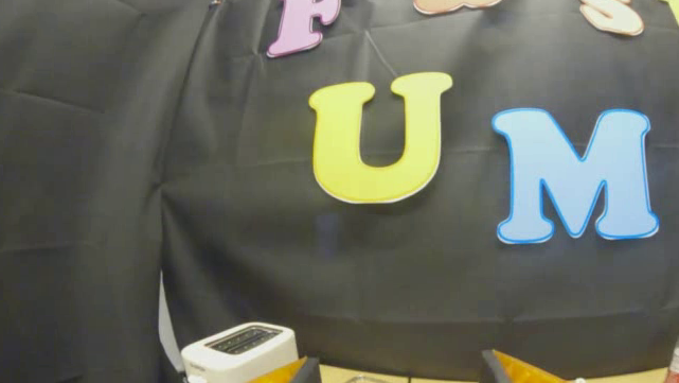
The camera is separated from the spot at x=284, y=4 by 0.988 m.
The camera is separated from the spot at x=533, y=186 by 0.616 m.
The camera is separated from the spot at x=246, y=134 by 0.909 m.
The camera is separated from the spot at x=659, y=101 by 0.505 m.
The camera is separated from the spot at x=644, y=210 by 0.499 m.
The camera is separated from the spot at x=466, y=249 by 0.652 m.
